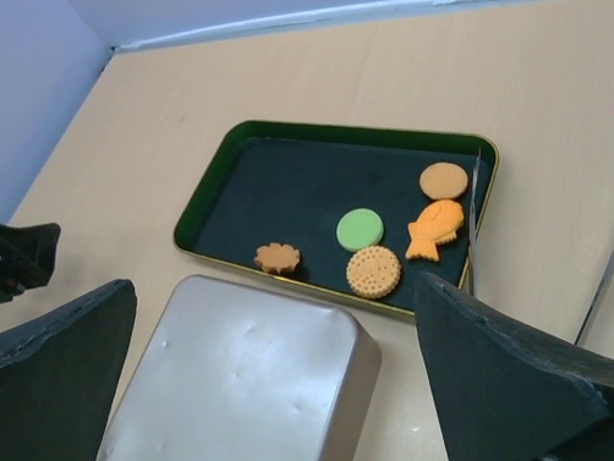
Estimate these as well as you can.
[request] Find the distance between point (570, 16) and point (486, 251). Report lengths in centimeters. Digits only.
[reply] 28.5
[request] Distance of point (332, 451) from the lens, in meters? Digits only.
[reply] 0.328
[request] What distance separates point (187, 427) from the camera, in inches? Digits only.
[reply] 14.1
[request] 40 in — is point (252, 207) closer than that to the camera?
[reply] yep
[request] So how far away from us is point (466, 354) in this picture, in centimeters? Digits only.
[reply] 10.8
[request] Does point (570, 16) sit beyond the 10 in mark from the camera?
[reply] yep
